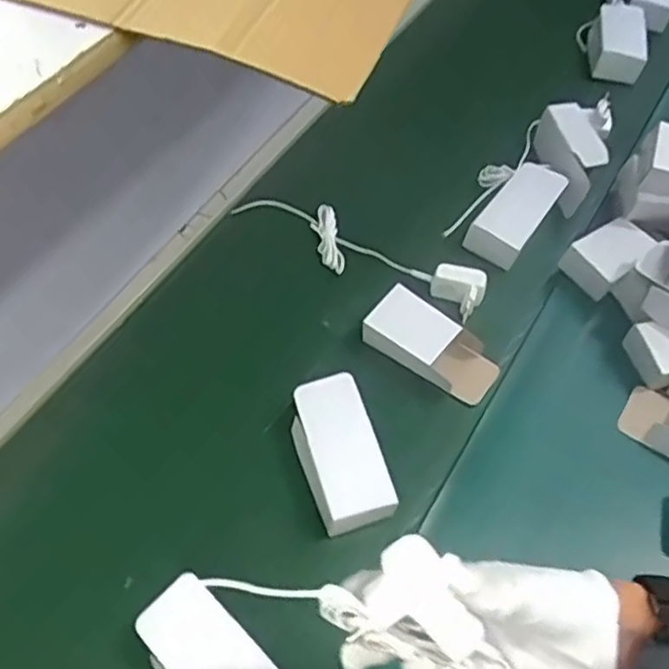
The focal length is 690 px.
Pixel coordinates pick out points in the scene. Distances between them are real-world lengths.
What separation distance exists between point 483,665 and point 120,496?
1.535 feet

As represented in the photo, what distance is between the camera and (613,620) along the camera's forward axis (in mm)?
363

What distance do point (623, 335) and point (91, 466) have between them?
598 millimetres

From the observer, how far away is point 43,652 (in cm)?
70.2

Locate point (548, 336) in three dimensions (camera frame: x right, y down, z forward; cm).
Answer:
(24.0, 0.2, 77.5)

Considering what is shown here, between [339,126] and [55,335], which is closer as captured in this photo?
[55,335]

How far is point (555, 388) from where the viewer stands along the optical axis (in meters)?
0.763

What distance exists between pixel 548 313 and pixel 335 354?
0.810 feet

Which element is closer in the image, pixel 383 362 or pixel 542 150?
pixel 383 362

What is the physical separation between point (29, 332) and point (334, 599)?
0.515 meters

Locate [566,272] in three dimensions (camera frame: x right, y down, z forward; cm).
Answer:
(27.0, -7.2, 80.5)

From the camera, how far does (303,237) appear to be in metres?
0.857

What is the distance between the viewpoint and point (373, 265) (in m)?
0.822

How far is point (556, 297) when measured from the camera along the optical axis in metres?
0.793

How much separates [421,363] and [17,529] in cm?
45.5

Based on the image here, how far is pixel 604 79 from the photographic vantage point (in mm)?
1035

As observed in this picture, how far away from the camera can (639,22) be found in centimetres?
109.8

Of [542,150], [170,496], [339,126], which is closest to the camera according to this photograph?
[170,496]

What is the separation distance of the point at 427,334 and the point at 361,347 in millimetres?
74

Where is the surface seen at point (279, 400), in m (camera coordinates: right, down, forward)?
(-0.058, 0.070, 0.729)

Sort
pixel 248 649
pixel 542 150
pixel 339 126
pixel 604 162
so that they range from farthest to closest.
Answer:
pixel 339 126 > pixel 542 150 > pixel 604 162 > pixel 248 649

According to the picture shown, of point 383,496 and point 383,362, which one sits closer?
point 383,496

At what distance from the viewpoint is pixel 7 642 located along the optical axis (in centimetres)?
69.3
